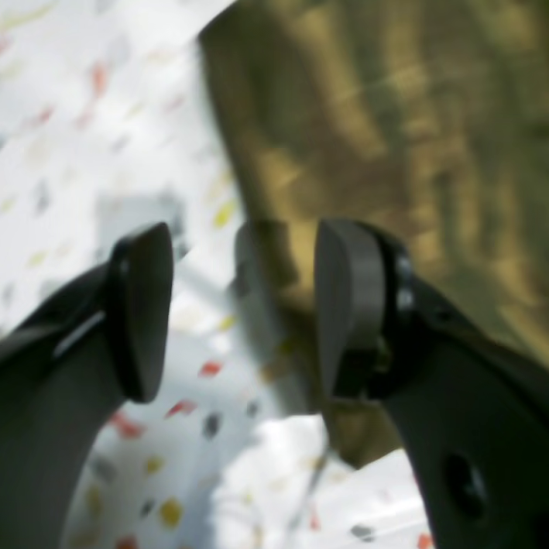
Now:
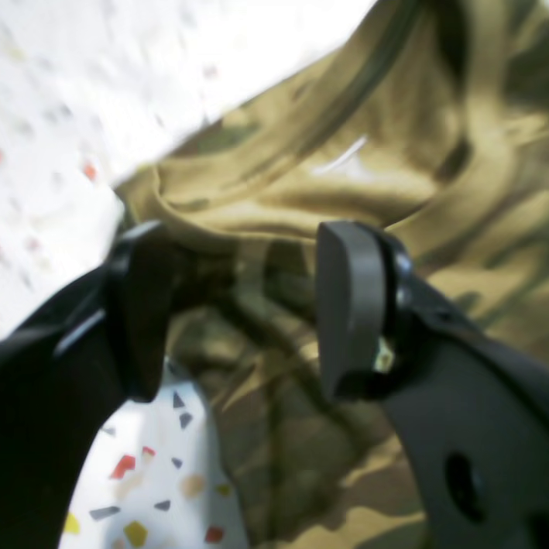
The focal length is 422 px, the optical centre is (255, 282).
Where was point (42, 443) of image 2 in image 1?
on the gripper
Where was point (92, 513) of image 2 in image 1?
hidden
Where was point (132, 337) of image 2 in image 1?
on the gripper
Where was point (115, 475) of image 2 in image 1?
hidden
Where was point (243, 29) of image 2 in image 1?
out of view
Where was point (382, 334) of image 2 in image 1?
on the gripper
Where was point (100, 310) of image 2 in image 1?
on the gripper
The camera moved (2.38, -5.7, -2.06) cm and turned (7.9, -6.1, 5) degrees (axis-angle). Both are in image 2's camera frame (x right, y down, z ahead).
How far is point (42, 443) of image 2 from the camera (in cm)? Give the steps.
Same point in image 1: it moves with the camera, so can't triangulate
Depth by eye ~ 7.2 cm
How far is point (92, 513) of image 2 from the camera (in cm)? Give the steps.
Same point in image 1: hidden, so can't triangulate
Depth by eye ~ 21.3 cm
